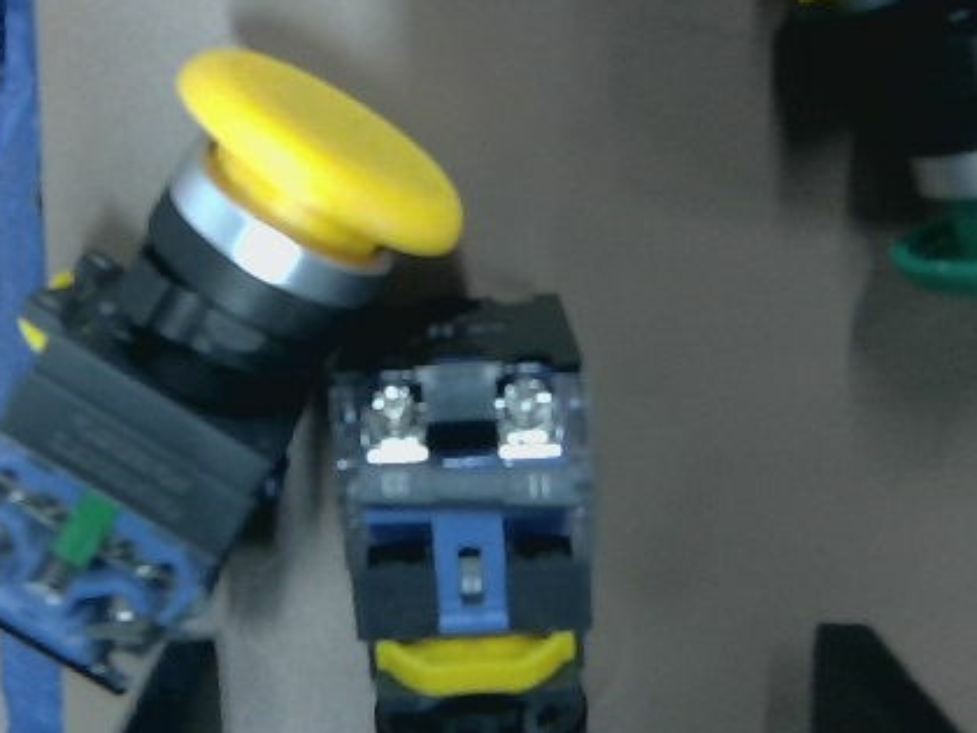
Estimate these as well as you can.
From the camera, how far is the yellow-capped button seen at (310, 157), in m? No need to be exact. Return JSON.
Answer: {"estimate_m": 0.12}
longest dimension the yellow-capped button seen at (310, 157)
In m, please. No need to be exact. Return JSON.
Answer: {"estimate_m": 0.04}
